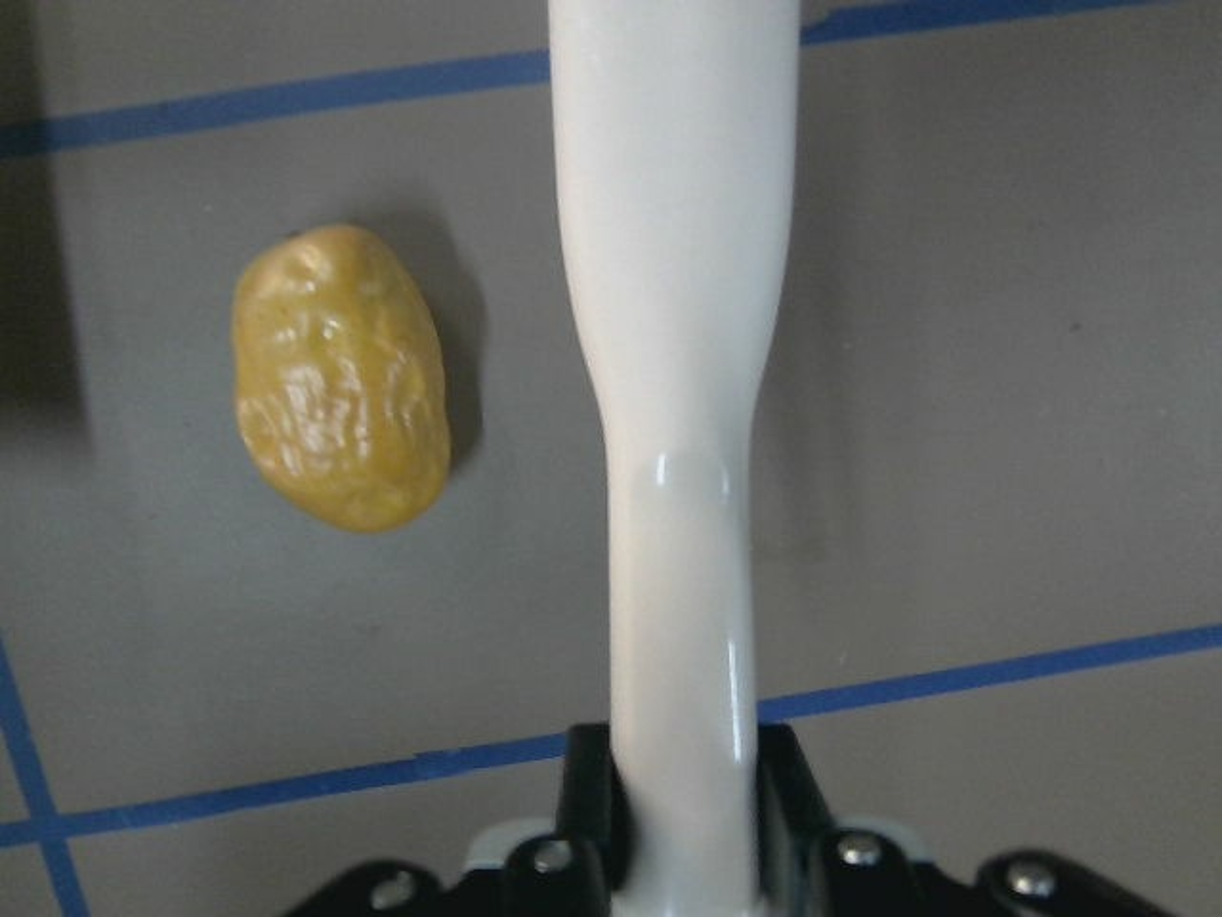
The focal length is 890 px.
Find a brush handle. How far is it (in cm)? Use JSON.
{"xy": [673, 90], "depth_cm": 14.6}
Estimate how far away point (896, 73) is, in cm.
28.4
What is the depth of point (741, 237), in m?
0.150
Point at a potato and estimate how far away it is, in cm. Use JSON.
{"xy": [337, 352], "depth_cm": 24.0}
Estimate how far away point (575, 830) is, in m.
0.122
